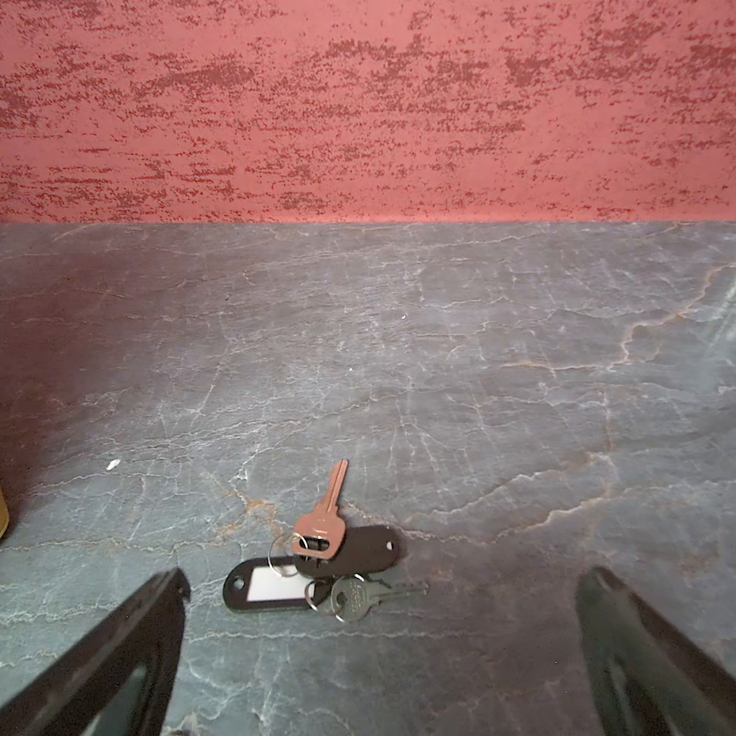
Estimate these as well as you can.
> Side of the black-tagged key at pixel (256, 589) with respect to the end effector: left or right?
Left.
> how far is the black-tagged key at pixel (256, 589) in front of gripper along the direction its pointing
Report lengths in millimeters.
60 mm.
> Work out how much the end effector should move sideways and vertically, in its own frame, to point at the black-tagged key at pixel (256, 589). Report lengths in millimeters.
54 mm to the left, 80 mm down.
